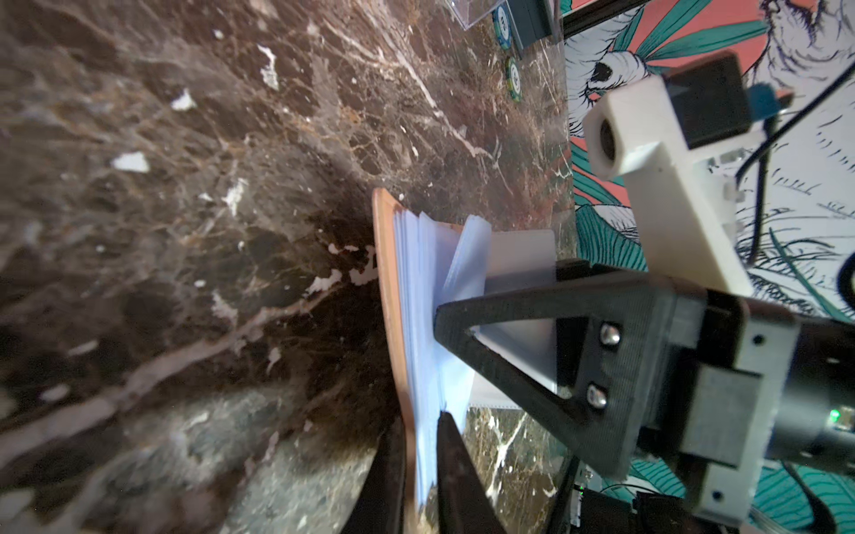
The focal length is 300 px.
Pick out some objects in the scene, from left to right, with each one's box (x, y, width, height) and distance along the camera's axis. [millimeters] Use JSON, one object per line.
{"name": "green poker chip", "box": [493, 4, 19, 46], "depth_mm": 282}
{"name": "green poker chip", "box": [505, 57, 17, 45], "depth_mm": 302}

